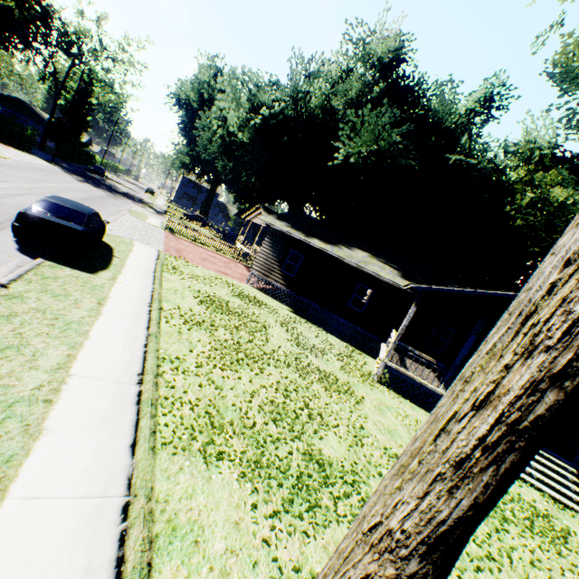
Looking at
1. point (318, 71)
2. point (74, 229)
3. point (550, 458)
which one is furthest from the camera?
point (318, 71)

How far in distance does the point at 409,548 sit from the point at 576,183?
115 feet

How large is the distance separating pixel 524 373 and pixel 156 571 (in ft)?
13.0

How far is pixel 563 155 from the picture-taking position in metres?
31.1

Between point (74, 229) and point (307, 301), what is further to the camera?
point (307, 301)

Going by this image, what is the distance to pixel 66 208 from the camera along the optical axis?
32.2 ft

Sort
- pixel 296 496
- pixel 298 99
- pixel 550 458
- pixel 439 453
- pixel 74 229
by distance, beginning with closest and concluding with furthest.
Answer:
pixel 439 453 < pixel 296 496 < pixel 74 229 < pixel 550 458 < pixel 298 99

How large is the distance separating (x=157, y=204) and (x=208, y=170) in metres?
15.7

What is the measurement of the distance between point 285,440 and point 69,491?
12.3 feet

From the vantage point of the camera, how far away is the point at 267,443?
564 centimetres

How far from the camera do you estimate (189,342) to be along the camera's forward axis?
8242 millimetres

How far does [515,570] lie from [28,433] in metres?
8.65

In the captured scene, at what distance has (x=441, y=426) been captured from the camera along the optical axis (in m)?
1.79

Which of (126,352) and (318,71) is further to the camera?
(318,71)

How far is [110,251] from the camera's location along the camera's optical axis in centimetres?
1248

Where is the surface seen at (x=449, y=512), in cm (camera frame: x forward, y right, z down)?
(166, 91, 128)

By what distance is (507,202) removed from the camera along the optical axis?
28.5m

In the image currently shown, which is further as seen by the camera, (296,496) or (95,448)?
(296,496)

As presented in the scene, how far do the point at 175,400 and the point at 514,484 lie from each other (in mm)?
10989

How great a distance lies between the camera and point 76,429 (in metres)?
4.05

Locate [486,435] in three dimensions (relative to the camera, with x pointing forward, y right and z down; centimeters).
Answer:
(161, 110, 81)

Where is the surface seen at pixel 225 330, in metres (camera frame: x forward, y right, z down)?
(10.36, -2.28, 1.47)

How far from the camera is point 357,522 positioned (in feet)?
6.81
